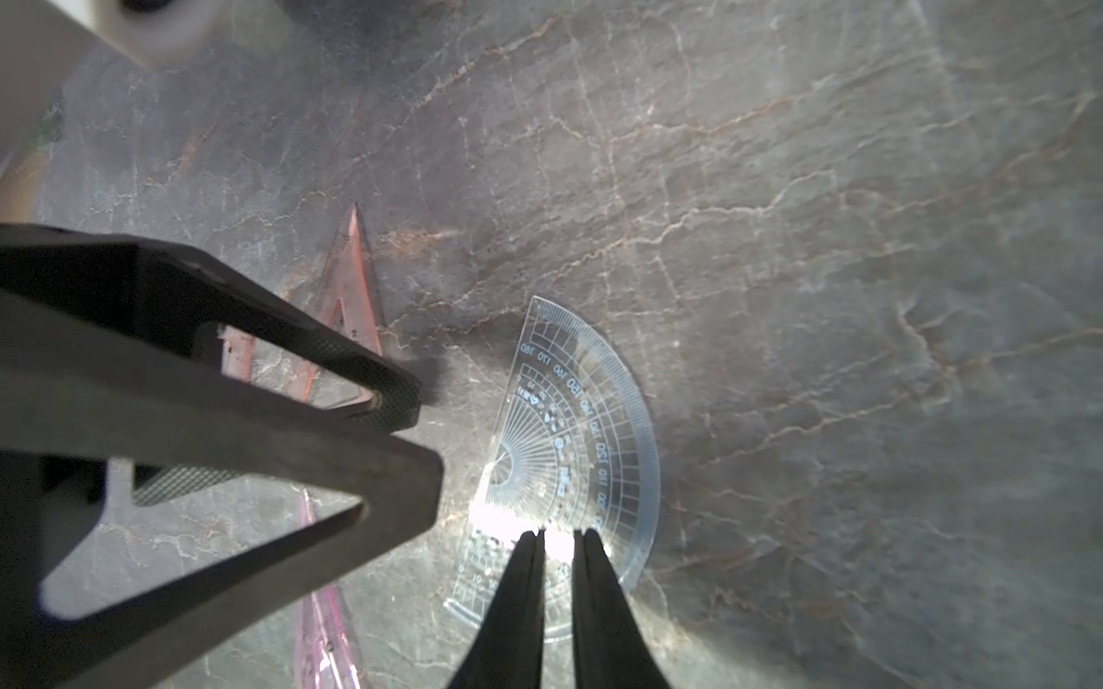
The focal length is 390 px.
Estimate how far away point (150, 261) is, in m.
0.096
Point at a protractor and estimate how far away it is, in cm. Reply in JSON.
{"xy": [573, 454], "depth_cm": 11.8}
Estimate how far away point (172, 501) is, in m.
0.208
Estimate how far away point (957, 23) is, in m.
0.084
